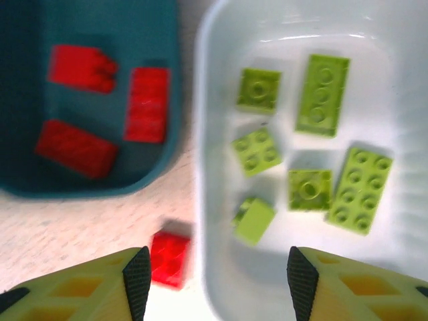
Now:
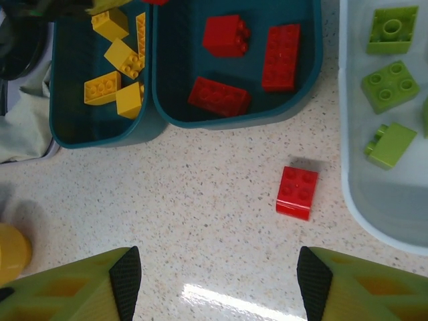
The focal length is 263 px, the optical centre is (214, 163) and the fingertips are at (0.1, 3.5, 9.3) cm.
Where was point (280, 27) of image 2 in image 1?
[145, 69]
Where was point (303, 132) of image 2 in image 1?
[174, 192]
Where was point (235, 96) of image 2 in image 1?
[96, 149]
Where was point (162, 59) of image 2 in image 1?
out of view
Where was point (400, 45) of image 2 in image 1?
[265, 111]
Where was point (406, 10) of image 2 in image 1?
[270, 74]
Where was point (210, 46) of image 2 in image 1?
[60, 83]
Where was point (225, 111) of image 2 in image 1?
[84, 168]
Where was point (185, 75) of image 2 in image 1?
[33, 113]
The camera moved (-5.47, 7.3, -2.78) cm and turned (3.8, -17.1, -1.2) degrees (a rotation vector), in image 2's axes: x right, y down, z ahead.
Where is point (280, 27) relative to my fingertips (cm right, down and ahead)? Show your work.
In image 1: (145, 69)
Lens distortion: small
With the camera's turn undone = (145, 69) rotated by (-3.8, 17.1, 1.2) degrees = (227, 90)
Parallax in y = 90 − 27 = 63 px
Pixels from centre = 90 − 163 = -73 px
Depth = (focal length × move down − pixels from centre × move ahead) / parallax = (263 × 7.3 − (-73) × (-2.78)) / 63 = (1919.9 − 202.94) / 63 = 1716.96 / 63 = 27.3 cm
Right of the camera ≈ 6.9 cm
Down from the camera ≈ -14.3 cm
From the fingertips = (right, down, depth) − fingertips = (6.9, -14.3, 27.3) − (0.1, 3.5, 9.3) = (6.8, -17.8, 18.0) cm
Between the fingers? no
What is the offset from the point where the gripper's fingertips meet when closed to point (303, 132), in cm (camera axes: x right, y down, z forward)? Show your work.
In image 1: (174, 192)
Lens distortion: small
With the camera's turn undone = (174, 192) rotated by (-3.8, 17.1, 1.2) degrees = (252, 210)
Parallax in y = 210 − 132 = 78 px
Pixels from centre = 210 − 163 = 47 px
Depth = (focal length × move down − pixels from centre × move ahead) / parallax = (263 × 7.3 − 47 × (-2.78)) / 78 = (1919.9 − (-130.66)) / 78 = 2050.56 / 78 = 26.3 cm
Right of the camera = (x − centre x) × depth / focal length = (303 − 214) × 26.3 / 263 = 8.9 cm
Down from the camera = (y − centre y) × depth / focal length = (132 − 163) × 26.3 / 263 = -3.1 cm
From the fingertips = (right, down, depth) − fingertips = (8.9, -3.1, 26.3) − (0.1, 3.5, 9.3) = (8.8, -6.6, 17.0) cm
Between the fingers? no
